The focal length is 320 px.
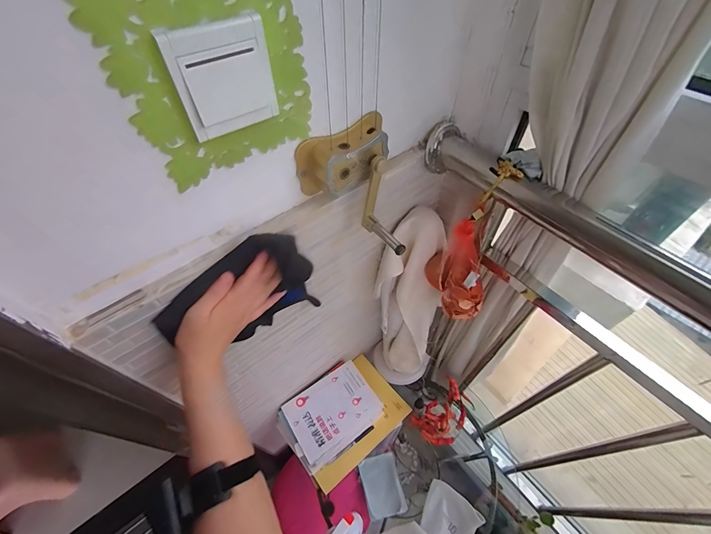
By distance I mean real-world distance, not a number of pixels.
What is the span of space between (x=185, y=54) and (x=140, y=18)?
31mm

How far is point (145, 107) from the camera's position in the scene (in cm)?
25.6

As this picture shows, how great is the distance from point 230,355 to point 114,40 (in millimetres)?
423

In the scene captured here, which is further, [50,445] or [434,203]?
[50,445]

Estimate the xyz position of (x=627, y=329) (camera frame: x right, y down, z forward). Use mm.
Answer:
(845, 194, 980)

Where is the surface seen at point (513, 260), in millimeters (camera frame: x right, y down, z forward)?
(275, -10, 548)

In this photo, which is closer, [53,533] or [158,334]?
[158,334]

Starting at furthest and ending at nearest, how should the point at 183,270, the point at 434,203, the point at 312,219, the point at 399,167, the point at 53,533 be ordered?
1. the point at 53,533
2. the point at 434,203
3. the point at 399,167
4. the point at 312,219
5. the point at 183,270

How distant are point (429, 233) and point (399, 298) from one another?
0.16 metres

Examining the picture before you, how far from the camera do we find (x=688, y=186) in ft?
2.83

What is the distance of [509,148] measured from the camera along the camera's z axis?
1.579 ft

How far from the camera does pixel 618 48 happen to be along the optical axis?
0.29 meters

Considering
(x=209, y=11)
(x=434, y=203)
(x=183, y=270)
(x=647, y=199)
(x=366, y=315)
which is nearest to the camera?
(x=209, y=11)

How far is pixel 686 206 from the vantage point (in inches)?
34.07

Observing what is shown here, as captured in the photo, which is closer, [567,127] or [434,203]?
[567,127]

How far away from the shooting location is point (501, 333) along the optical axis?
26.17 inches

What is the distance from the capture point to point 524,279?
1.810ft

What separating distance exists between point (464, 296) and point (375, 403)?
0.38 metres

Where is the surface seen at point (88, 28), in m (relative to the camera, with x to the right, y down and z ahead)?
(-0.177, -0.158, 0.210)

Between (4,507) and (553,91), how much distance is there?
6.397 feet

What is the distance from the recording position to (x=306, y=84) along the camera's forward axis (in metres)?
0.33

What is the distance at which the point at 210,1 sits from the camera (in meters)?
0.24

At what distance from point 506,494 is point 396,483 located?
434 millimetres
